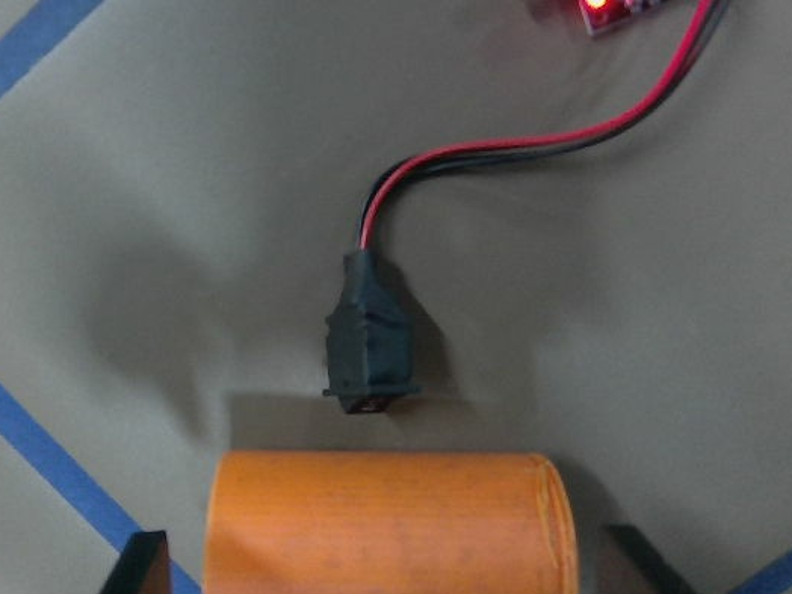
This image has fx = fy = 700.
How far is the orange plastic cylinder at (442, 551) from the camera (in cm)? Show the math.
Real size ≈ 8.1 cm
Endpoints: (206, 550), (575, 552)
Size in the image = √((575 − 206)² + (552 − 550)²) = 369 px
Depth = focal length × real size ÷ size in the image = 700 × 8.1 ÷ 369 = 15.4 cm
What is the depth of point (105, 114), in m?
0.172
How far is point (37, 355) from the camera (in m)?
0.185
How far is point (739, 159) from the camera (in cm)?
17.4
